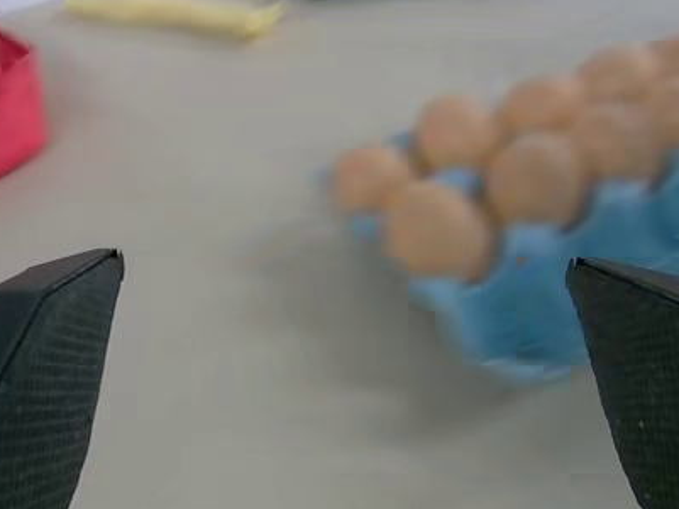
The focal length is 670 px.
The surface at (371, 188) and the surface at (456, 193): distance? (in cm)
Answer:
4.2
If you measured straight from the surface at (520, 232) to the surface at (437, 154) with a ruler, what would you get? (in cm)
Answer:
6.7
Please tell me the depth of the surface at (661, 496) as seen from the camera. (in cm)
Answer:
8.2
The surface at (520, 232) and the surface at (371, 188): which one is nearer to the camera?
Answer:
surface at (520, 232)
Which is further off, the surface at (437, 154) or the surface at (43, 342)?
Answer:
surface at (437, 154)
How far is the surface at (456, 193) from me, looking through this camera? (in cm)
Answer:
27.1
Has the surface at (664, 83) got more than 70 cm of space between it and the camera? (yes/no)
Answer:
No
